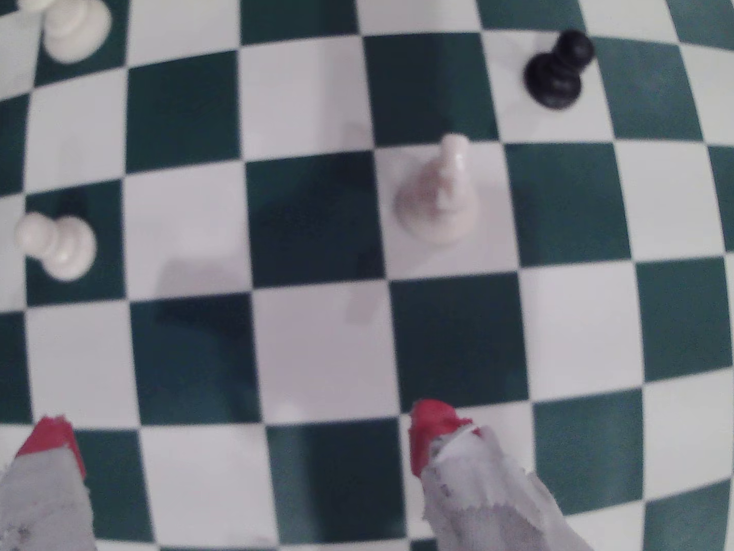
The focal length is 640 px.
How far into the scene is the spot at pixel (712,315), counting from the camera?
17.1 centimeters.
So how far away from us is the spot at pixel (171,75) in this picture?
17.6 centimeters.
What depth does the camera see the spot at pixel (623,346) at?
17.0 centimeters.
How far is the spot at pixel (694,424) from me, looking through this camera?
16.8 centimeters.
What's the distance from my viewpoint to the spot at pixel (329,378)?
16.8 centimeters.
Can you tell how far the spot at pixel (101,335) is from the camera?
16.9 centimeters.
Give an estimate of the distance between the spot at pixel (329,378) and the spot at pixel (623,346).
8.5 centimeters.
Find the distance between the spot at pixel (697,331) and the camera.
17.1 centimeters.
